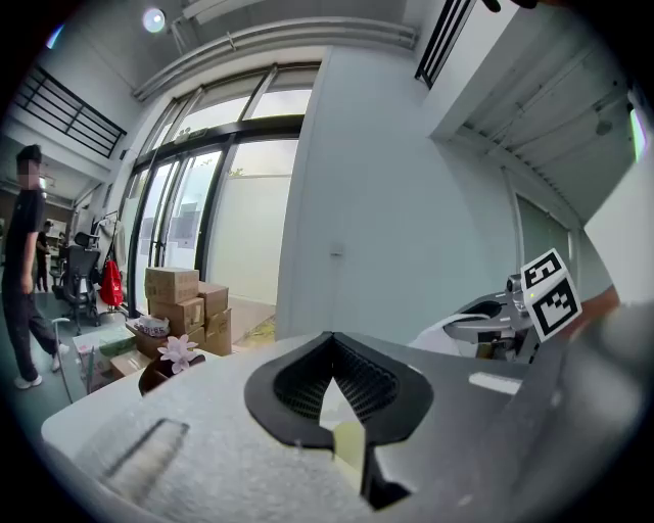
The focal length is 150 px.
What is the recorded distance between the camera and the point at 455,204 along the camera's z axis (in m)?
1.005

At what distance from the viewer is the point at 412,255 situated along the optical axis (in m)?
0.982

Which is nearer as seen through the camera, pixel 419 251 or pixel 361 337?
pixel 361 337

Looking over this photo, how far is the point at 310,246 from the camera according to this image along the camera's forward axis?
996mm

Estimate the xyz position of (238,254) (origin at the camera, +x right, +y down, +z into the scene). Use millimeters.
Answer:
(-832, -32, 1324)

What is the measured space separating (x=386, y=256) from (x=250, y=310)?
48.89 inches

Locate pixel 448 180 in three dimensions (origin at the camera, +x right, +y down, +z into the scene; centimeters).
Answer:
(100.9, -65.6, 102.1)

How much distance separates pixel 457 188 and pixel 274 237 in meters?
1.647

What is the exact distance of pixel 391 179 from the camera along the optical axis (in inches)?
40.33

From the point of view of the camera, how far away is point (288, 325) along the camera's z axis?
0.940 metres

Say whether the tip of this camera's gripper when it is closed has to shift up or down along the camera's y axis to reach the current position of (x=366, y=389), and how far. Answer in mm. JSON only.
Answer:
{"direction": "down", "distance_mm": 21}

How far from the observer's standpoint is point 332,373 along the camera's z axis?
0.319 feet

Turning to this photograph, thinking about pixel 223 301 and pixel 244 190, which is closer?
pixel 223 301

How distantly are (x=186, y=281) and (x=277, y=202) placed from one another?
97.2 cm

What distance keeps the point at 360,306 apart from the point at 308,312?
339 mm

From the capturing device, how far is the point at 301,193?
1.018 m

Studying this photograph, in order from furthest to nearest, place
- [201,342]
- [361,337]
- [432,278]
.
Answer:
[432,278] → [201,342] → [361,337]

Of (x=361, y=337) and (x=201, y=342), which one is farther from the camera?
(x=201, y=342)

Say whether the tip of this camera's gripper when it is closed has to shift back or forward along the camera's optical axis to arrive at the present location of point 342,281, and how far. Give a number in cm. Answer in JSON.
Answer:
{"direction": "forward", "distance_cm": 86.7}

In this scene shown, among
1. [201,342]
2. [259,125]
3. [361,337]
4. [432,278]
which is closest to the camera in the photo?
[361,337]

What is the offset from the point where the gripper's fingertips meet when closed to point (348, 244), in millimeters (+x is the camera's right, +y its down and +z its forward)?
(129, -142, 884)

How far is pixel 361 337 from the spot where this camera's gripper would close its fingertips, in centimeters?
2.0

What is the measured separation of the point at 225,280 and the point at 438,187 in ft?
6.729

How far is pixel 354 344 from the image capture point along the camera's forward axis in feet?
0.285

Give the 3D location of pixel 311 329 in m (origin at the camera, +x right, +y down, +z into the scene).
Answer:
(-0.109, 0.468, 0.955)

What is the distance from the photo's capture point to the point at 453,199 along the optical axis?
39.68 inches

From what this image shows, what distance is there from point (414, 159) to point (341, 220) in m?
0.823
